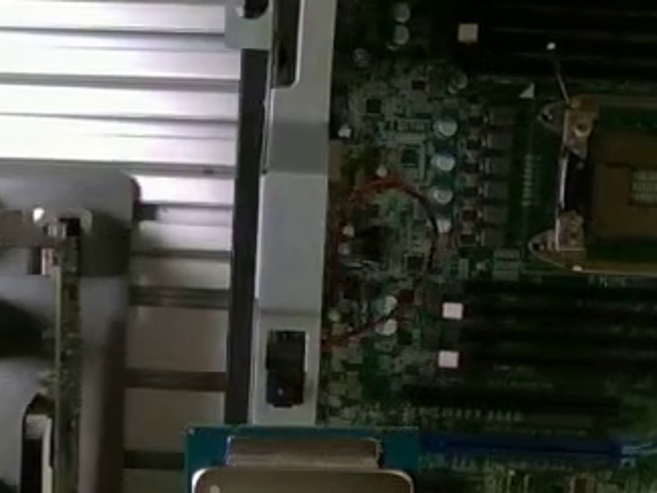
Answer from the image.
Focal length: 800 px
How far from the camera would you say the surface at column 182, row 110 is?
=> It's about 0.368m away.
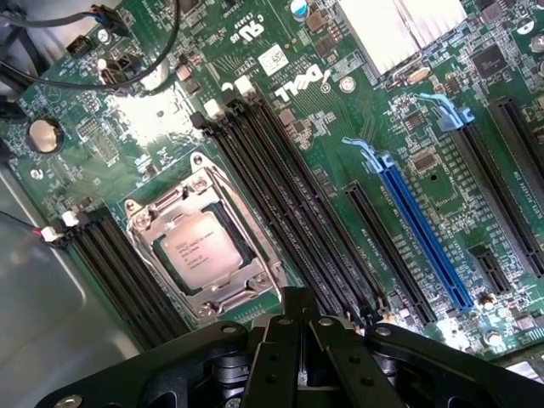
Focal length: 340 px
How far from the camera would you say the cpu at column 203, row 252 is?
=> It's about 0.205m away.
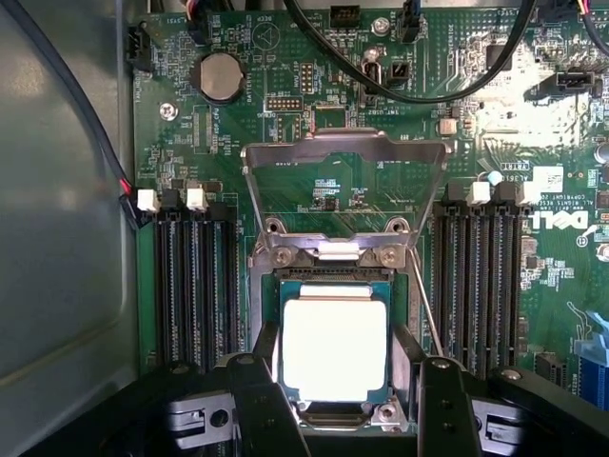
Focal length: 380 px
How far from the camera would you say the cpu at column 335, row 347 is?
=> It's about 0.141m away.
